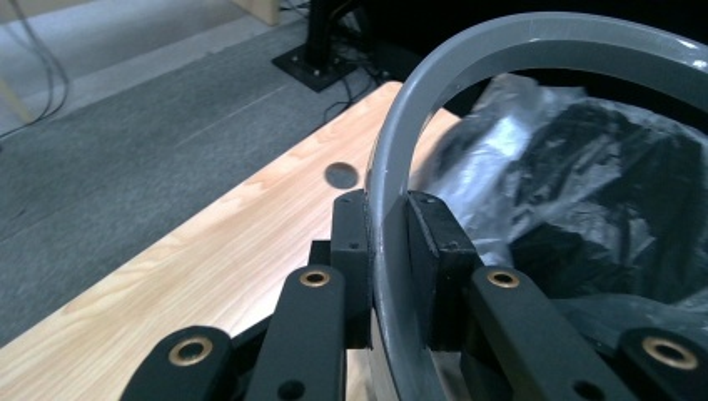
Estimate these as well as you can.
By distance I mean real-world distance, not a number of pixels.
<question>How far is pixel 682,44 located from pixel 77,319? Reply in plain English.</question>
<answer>The straight-line distance between pixel 682,44 and pixel 77,319 is 1.6 ft.</answer>
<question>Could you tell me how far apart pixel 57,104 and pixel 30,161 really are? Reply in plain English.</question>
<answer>distance from pixel 57,104 to pixel 30,161 is roughly 0.9 ft</answer>
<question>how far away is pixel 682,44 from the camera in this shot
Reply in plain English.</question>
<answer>Pixel 682,44 has a depth from the camera of 0.5 ft.</answer>
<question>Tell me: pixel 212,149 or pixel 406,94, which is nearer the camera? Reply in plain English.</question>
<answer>Between pixel 212,149 and pixel 406,94, the one closer to the camera is pixel 406,94.</answer>
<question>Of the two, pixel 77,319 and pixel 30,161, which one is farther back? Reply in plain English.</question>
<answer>Of pixel 77,319 and pixel 30,161, the more distant from the viewpoint is pixel 30,161.</answer>
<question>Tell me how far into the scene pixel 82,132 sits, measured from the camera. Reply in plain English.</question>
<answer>The image puts pixel 82,132 at a depth of 4.3 ft.</answer>
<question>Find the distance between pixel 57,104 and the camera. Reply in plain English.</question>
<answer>The distance between the camera and pixel 57,104 comes out to 4.5 ft.</answer>
